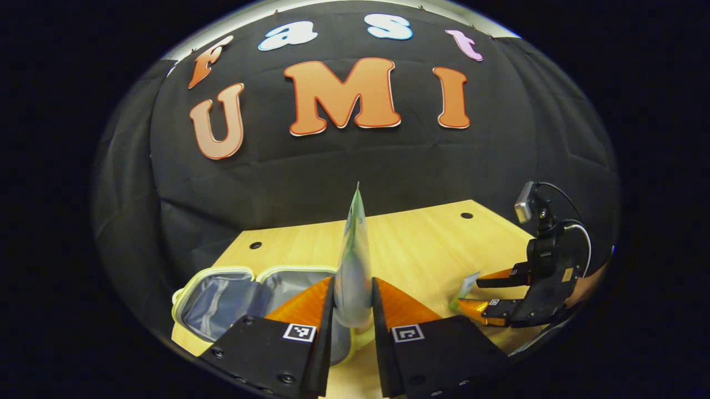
<question>Order the opened yellow suitcase at 233,302 and the point at 355,159 by distance to the camera: which is closest?</question>
<answer>The opened yellow suitcase at 233,302.</answer>
<question>Order the point at 477,162 and the point at 378,117 by distance to the camera: which is closest?</question>
<answer>The point at 378,117.</answer>
<question>Order the point at 418,239 and the point at 290,270 by distance to the camera: which is closest?</question>
<answer>The point at 290,270.</answer>
<question>Let me know the depth of the point at 370,150.</question>
<answer>Roughly 0.596 m.</answer>
<question>Depth estimate for the point at 226,261, please.</question>
<answer>Roughly 0.532 m.</answer>
<question>I'm wondering how far the point at 226,261 is from the opened yellow suitcase at 233,302.</question>
<answer>Roughly 0.319 m.</answer>
